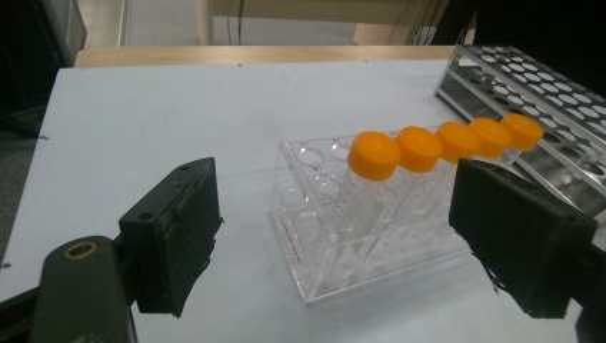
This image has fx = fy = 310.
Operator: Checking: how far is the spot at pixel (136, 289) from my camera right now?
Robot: It's about 6.6 centimetres away.
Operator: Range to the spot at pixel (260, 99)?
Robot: Depth: 36.2 centimetres.
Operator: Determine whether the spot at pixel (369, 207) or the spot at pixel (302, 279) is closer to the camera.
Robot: It looks like the spot at pixel (369, 207) is nearer.
